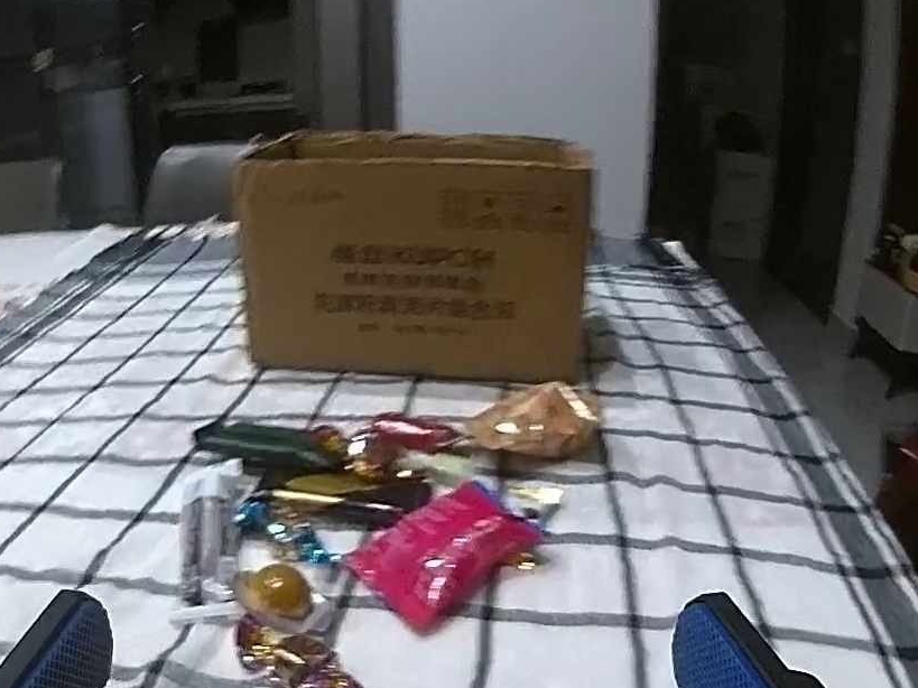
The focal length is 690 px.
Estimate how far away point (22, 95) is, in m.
1.74
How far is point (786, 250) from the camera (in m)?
3.01
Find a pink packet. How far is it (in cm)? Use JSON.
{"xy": [445, 545], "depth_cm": 28.4}
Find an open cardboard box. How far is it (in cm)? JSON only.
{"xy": [417, 253], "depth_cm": 43.1}
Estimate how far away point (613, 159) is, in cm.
148.9
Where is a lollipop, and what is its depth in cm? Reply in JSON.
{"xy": [277, 592], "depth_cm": 27.1}
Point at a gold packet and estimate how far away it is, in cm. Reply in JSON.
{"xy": [535, 421], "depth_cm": 36.5}
